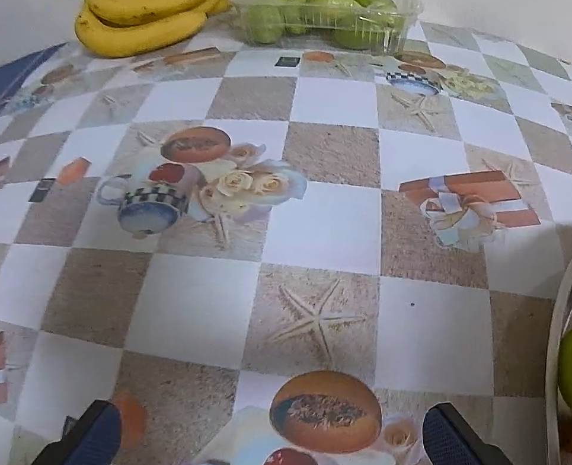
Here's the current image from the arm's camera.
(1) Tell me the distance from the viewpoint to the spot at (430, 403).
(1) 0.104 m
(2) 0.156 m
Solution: 2
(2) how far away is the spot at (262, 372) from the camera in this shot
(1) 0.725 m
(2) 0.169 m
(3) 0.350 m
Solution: 2
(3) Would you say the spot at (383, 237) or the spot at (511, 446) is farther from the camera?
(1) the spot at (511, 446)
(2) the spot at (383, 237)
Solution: 2
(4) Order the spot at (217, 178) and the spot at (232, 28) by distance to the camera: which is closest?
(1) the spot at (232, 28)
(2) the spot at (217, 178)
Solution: 2
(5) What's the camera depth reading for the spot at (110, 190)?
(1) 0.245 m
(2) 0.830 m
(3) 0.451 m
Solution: 1
